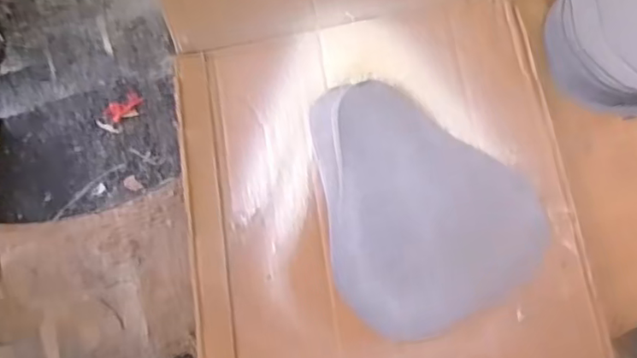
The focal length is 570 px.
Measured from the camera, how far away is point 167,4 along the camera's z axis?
832 mm

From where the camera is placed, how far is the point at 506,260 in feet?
2.145

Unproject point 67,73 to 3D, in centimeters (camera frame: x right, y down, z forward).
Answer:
(-33.5, -14.1, 85.6)

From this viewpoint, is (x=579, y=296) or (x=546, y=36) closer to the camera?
(x=579, y=296)

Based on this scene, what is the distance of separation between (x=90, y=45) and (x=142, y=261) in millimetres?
316

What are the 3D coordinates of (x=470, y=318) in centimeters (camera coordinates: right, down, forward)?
(18.1, 16.7, 64.8)

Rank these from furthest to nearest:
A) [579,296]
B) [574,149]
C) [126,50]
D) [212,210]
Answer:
[126,50]
[212,210]
[574,149]
[579,296]

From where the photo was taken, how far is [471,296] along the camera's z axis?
656 millimetres

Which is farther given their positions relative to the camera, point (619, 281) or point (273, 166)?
point (273, 166)

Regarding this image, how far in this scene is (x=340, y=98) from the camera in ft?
2.489

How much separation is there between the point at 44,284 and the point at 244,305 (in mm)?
253

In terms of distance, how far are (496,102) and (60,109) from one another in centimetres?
58.7

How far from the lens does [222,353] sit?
2.267ft

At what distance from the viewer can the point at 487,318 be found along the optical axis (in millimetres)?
642

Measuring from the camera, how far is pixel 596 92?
0.680 metres

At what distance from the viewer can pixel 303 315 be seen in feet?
2.254

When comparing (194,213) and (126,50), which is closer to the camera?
(194,213)

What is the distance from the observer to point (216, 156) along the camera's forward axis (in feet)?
2.549

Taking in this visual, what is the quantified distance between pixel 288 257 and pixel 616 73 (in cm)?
47.3

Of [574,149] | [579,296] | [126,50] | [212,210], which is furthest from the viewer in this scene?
[126,50]

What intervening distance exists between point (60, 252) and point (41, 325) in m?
0.090

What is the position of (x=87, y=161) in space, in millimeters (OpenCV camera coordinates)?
(-296, -21, 811)

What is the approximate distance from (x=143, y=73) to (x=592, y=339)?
2.224 ft
